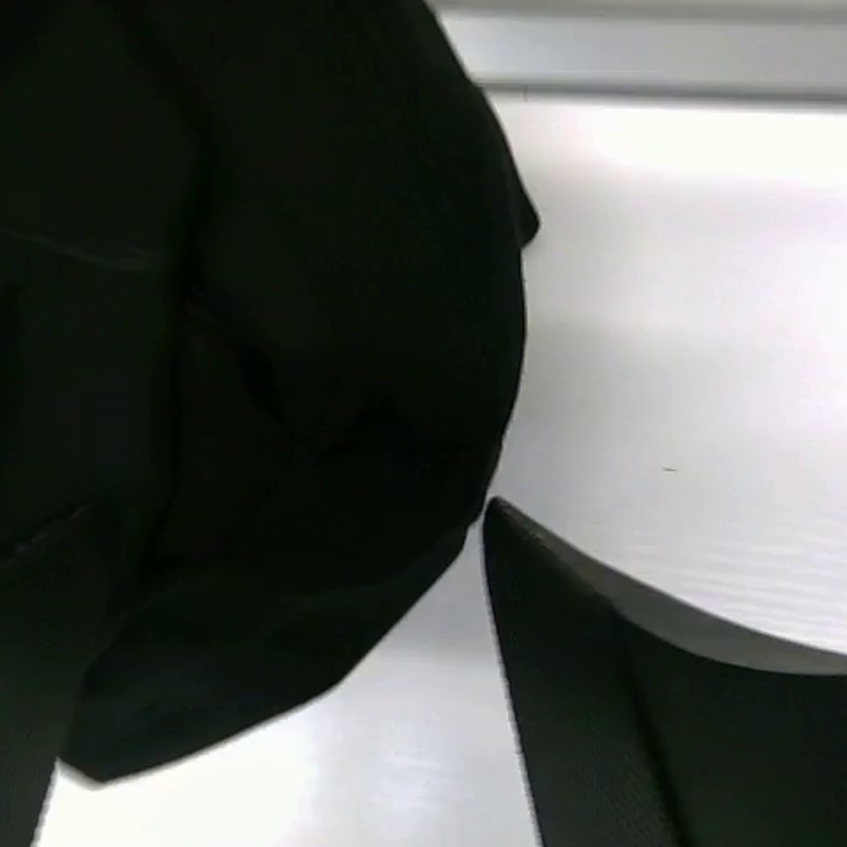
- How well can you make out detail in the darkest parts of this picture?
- Poorly, they're very underexposed
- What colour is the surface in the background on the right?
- White
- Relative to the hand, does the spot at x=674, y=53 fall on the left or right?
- Right.
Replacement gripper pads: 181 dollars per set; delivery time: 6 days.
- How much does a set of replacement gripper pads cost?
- A set of replacement gripper pads costs 181 dollars.
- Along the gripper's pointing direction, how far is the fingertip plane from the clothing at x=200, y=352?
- Approximately 0.071 meters.
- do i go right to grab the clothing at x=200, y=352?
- No.
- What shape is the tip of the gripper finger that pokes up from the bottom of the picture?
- Pointed, like a wedge
